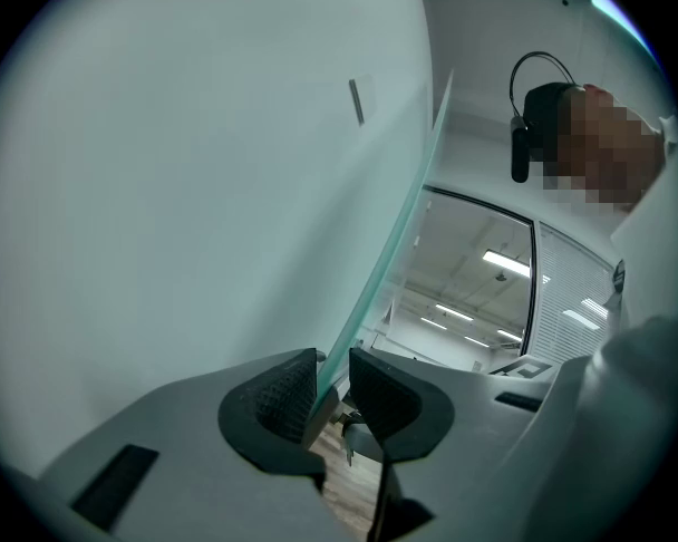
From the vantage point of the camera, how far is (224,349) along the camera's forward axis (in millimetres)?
175

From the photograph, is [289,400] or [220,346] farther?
[220,346]

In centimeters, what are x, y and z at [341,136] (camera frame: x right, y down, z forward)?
(0.6, -20.7, 21.8)

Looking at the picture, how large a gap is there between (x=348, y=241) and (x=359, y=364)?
11.03 inches

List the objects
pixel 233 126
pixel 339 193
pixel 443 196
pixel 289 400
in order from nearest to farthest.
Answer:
pixel 289 400
pixel 233 126
pixel 339 193
pixel 443 196

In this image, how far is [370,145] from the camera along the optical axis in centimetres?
29.2

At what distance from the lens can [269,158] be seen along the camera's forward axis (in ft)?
0.48

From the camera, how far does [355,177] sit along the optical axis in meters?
0.29

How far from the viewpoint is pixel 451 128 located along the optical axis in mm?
1199

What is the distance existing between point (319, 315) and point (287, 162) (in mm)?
287

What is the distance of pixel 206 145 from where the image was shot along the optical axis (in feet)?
0.30

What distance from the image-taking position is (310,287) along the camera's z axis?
0.948 feet

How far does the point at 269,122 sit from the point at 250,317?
225 millimetres

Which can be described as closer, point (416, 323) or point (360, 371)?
point (360, 371)

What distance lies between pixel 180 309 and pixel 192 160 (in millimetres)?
131

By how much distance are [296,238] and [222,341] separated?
163 millimetres

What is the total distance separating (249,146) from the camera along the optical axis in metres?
0.12

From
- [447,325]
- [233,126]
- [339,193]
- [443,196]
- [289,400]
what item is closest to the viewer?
[289,400]

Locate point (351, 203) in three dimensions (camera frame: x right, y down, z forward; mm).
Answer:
(25, -127, 304)

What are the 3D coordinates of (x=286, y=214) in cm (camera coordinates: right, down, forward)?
(-6.4, -6.9, 19.3)

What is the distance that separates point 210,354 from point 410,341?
675.8cm

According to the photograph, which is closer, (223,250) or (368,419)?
(368,419)

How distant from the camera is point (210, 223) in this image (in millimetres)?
123
